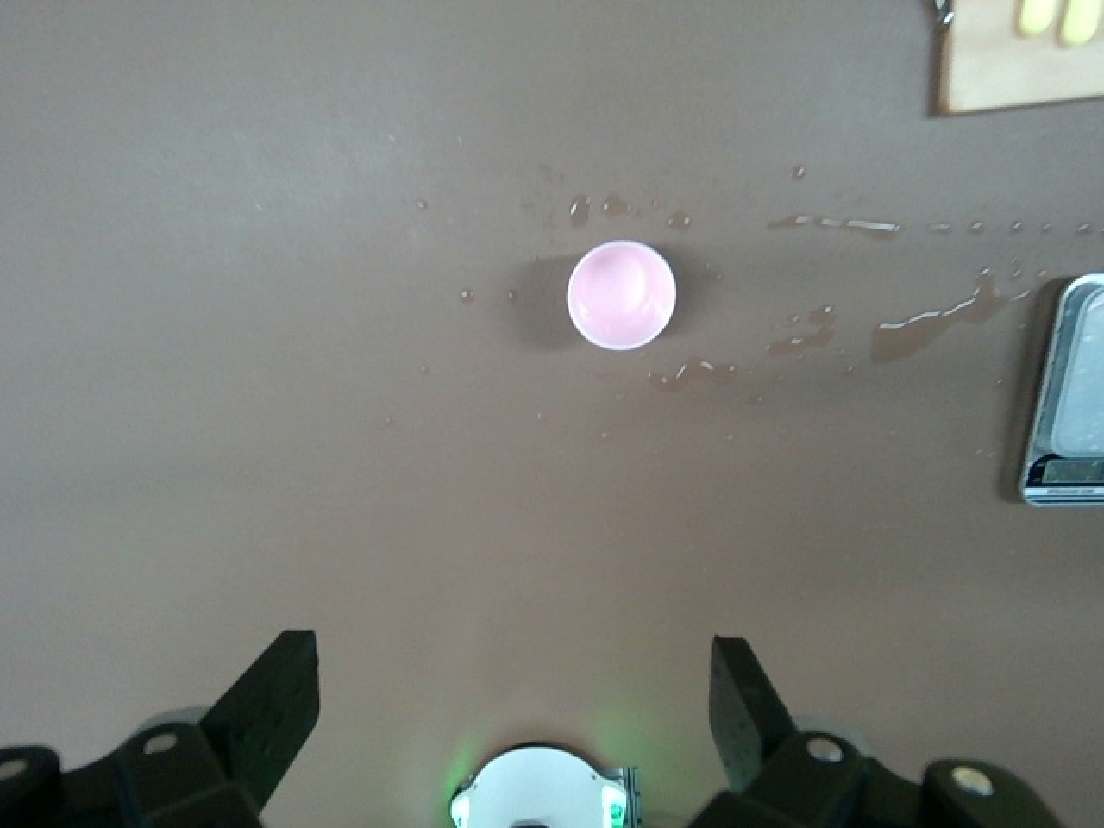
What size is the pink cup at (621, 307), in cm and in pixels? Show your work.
Real size: about 7.7 cm
Opposite edges: (621, 240), (621, 349)
Size in the image = 349 - 240 = 109 px
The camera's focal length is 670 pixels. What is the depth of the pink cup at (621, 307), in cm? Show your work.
Distance from the camera = focal length * real size / size in the image = 670 * 7.7 / 109 = 47.3 cm
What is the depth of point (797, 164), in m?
0.527
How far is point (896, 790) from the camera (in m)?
0.102
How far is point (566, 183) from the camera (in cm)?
53.2
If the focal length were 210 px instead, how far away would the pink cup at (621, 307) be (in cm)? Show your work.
Distance from the camera = focal length * real size / size in the image = 210 * 7.7 / 109 = 14.8 cm
